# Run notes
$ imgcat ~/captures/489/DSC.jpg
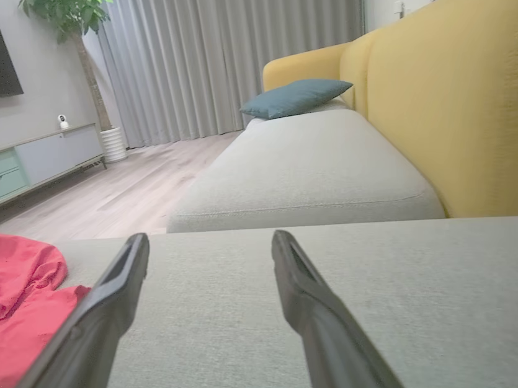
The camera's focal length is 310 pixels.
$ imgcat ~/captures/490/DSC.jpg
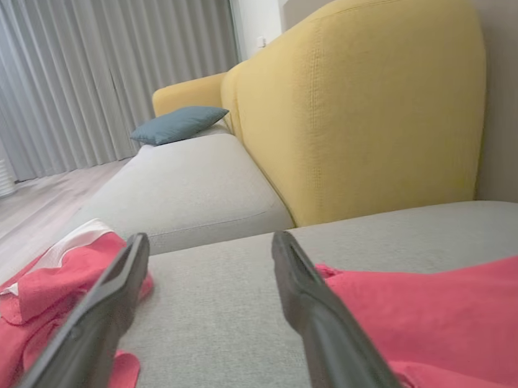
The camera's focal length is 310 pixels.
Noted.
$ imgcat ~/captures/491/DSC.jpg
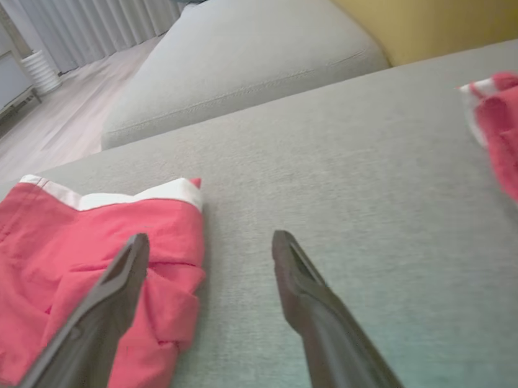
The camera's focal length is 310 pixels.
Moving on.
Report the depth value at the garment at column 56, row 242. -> 0.19 meters
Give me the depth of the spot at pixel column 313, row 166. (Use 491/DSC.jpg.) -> 0.24 meters
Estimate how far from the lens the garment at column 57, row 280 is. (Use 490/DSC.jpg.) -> 0.25 meters
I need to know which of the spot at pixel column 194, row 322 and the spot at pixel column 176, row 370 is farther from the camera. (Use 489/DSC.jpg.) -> the spot at pixel column 194, row 322
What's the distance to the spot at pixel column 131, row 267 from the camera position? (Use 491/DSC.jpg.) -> 0.09 meters
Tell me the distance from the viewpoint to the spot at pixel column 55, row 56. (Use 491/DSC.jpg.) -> 3.39 meters
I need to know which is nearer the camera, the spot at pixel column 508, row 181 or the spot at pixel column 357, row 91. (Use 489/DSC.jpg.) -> the spot at pixel column 508, row 181
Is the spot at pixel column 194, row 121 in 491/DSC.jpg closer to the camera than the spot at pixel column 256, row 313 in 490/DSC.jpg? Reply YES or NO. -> NO
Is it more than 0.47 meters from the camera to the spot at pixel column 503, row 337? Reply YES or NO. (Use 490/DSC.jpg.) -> NO
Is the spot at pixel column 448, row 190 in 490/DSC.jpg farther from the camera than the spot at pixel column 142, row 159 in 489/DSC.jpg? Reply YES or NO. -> NO
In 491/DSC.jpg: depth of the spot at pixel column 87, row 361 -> 0.06 meters
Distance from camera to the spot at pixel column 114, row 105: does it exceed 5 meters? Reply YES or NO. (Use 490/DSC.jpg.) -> NO
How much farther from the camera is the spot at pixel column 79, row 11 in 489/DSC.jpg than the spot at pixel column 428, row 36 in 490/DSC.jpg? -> 2.35 meters
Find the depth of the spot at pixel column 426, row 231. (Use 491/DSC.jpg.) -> 0.17 meters
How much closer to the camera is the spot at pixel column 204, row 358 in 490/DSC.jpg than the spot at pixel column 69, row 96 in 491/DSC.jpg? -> 2.25 meters
